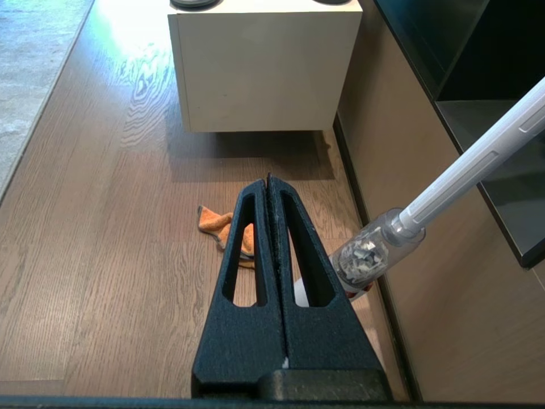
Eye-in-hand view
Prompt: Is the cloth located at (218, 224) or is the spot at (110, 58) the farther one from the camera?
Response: the spot at (110, 58)

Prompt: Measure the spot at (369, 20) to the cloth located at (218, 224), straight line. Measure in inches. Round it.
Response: approx. 23 in

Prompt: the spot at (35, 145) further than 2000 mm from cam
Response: no

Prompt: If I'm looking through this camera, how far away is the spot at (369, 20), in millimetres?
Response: approx. 828 mm

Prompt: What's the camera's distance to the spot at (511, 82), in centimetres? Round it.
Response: approx. 58 cm

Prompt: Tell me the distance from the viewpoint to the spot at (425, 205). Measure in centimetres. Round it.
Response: approx. 46 cm

